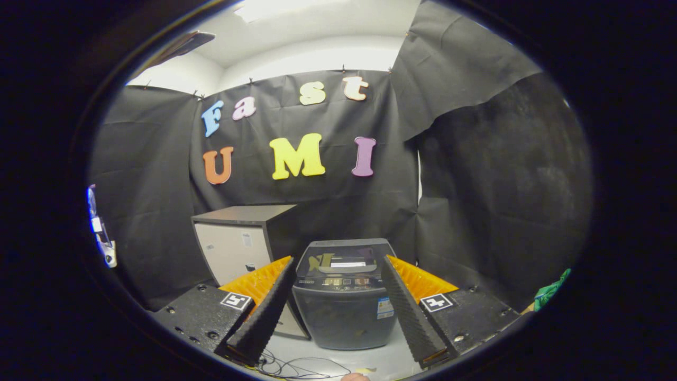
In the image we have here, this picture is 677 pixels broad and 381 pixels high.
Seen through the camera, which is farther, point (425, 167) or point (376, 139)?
point (376, 139)

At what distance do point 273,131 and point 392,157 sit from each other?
0.823 meters

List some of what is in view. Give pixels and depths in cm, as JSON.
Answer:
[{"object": "washing machine", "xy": [342, 293], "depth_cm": 42.6}]

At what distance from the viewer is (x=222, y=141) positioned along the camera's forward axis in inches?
39.56

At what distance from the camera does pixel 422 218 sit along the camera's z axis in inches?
37.36

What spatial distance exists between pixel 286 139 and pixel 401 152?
750 millimetres

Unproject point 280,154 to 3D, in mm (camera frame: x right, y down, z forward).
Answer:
(-412, -287, 1033)

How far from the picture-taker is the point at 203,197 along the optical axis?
102.3 cm

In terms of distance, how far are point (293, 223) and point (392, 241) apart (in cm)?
71.8

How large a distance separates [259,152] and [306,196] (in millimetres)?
475

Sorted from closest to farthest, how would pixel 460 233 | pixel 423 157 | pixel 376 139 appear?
pixel 460 233, pixel 423 157, pixel 376 139

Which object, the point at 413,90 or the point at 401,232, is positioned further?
the point at 401,232

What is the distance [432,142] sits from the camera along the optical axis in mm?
791

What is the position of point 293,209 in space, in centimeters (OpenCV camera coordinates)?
(-21.7, 8.5, 71.6)

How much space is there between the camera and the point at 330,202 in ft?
3.684

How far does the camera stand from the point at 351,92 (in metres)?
1.014

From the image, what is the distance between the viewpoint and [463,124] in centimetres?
50.2

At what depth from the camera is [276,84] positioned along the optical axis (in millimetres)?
976
